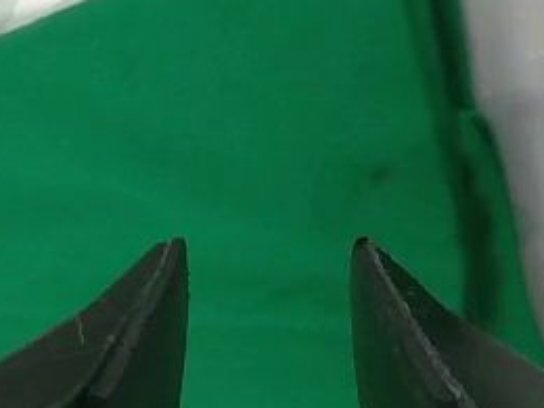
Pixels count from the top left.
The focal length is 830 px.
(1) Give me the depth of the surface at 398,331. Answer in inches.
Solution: 3.9 in
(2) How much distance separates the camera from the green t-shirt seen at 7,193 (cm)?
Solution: 24.9 cm
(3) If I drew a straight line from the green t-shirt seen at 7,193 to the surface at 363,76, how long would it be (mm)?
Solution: 123 mm
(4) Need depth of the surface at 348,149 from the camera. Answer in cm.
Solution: 19.2 cm
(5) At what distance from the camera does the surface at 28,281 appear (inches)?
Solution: 10.3 in
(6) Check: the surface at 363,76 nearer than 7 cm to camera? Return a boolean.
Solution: False
